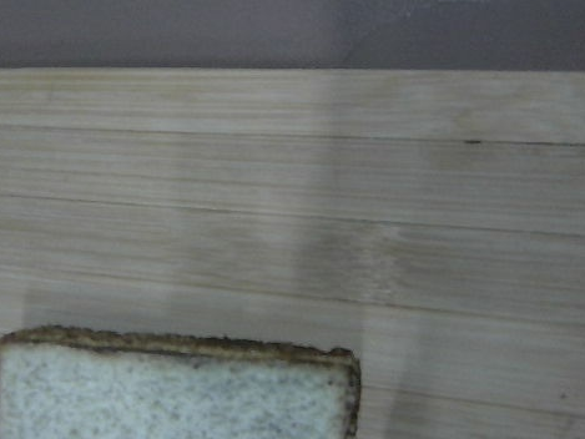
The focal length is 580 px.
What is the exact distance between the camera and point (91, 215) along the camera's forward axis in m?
0.179

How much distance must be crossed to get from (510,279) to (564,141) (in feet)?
0.123

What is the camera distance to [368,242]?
15.8 centimetres

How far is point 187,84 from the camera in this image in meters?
0.171

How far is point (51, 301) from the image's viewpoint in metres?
0.184

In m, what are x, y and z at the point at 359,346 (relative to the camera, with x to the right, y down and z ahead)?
(0.018, 0.035, 0.159)

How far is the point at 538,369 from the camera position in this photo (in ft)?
0.484

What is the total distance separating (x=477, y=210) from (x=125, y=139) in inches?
4.14

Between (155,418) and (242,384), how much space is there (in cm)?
2.7

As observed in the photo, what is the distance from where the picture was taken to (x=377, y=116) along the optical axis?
0.157 meters

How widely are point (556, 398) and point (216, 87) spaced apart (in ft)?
0.407

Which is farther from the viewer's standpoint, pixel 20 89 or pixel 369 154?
pixel 20 89

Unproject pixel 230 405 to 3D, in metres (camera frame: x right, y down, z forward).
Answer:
(-0.016, 0.049, 0.154)

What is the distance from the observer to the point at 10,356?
0.165m

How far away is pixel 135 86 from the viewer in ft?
0.576

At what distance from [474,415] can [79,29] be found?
0.174m

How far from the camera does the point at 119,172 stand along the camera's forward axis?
177 millimetres

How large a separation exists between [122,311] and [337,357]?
0.069 metres

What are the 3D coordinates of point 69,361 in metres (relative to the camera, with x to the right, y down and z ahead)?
(-0.062, 0.039, 0.162)

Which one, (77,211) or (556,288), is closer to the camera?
(556,288)

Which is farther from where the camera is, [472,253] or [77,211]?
[77,211]
